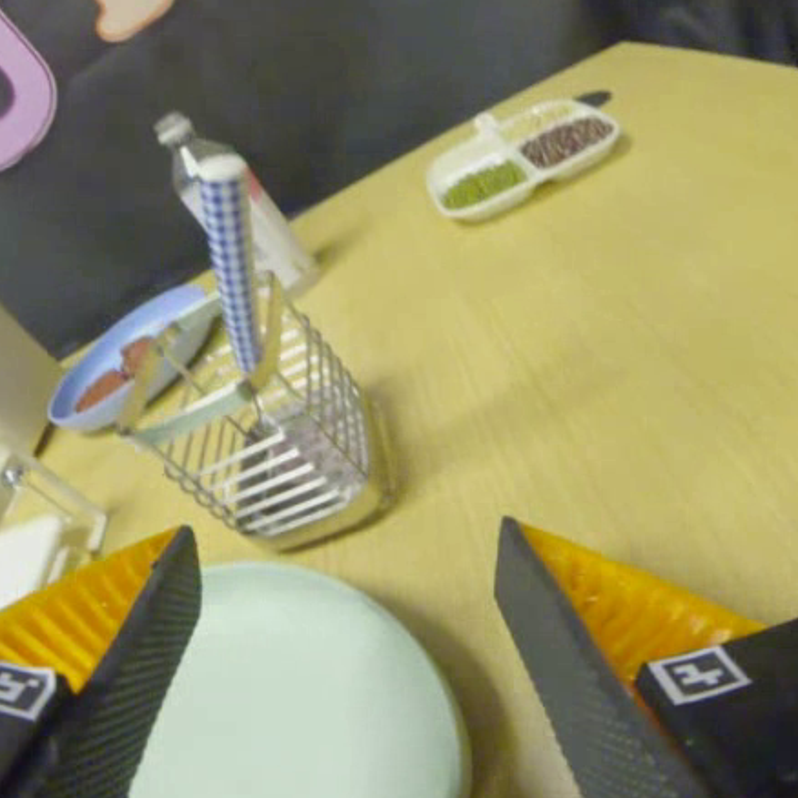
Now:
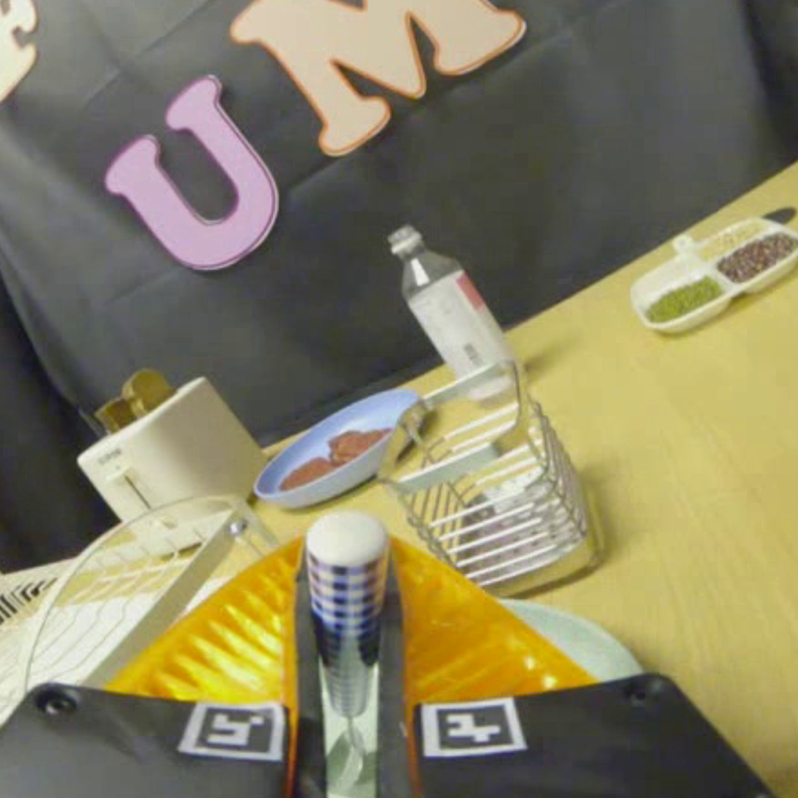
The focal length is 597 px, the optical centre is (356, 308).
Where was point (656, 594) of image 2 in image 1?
[455, 541]
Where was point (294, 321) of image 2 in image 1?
[83, 216]
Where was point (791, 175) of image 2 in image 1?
[607, 58]
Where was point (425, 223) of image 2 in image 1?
[207, 106]
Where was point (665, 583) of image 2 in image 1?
[464, 527]
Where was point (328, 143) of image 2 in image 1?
[107, 28]
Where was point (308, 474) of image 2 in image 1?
[101, 390]
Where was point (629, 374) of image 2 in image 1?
[420, 270]
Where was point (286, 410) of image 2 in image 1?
[85, 310]
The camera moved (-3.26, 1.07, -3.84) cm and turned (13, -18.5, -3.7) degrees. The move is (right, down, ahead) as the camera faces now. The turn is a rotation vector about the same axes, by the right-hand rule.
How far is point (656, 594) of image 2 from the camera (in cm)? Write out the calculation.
In image 1: (455, 541)
Lens distortion: too large to triangulate
Depth ≈ 20.8 cm
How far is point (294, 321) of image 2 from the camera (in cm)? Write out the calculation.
In image 1: (83, 216)
Lens distortion: too large to triangulate
Depth ≈ 99.8 cm
